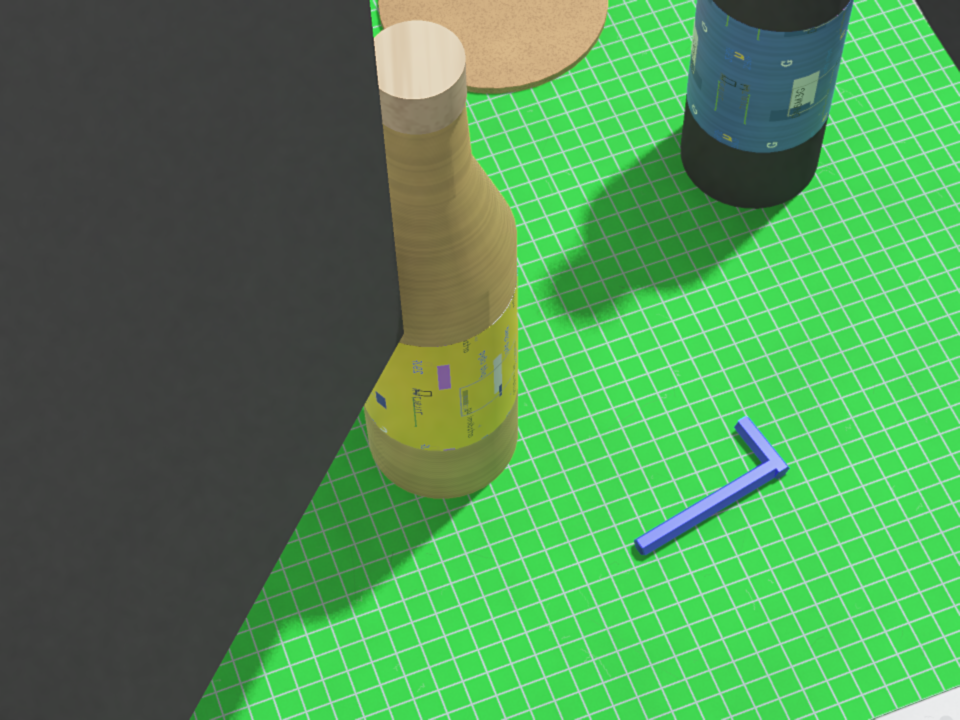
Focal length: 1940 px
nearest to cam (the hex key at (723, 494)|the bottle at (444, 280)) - The bottle
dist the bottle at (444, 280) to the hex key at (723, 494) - 0.176 meters
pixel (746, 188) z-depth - 0.817 meters
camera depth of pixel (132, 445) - 0.468 meters
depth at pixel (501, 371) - 0.700 meters
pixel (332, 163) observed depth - 0.529 meters
